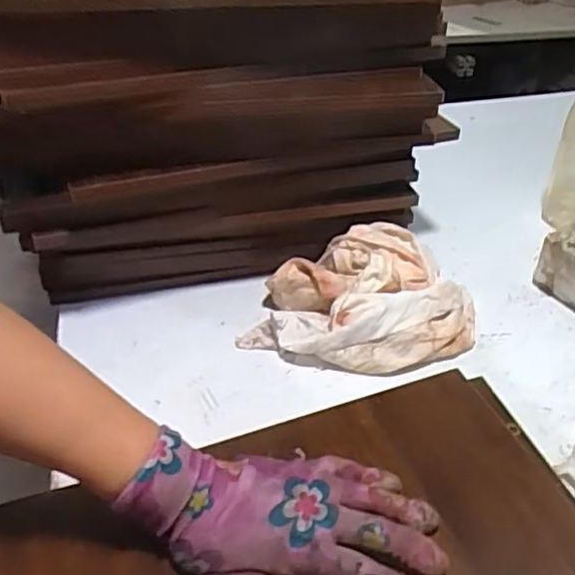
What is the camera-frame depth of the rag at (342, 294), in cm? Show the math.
Edges: (266, 281), (475, 321)
True size across the view ≈ 20.9 cm
Size in the image = √((475 − 266)² + (321 − 281)²) = 213 px
Focal length ≈ 640 px
Distance = focal length × true size ÷ size in the image = 640 × 20.9 ÷ 213 = 62.8 cm
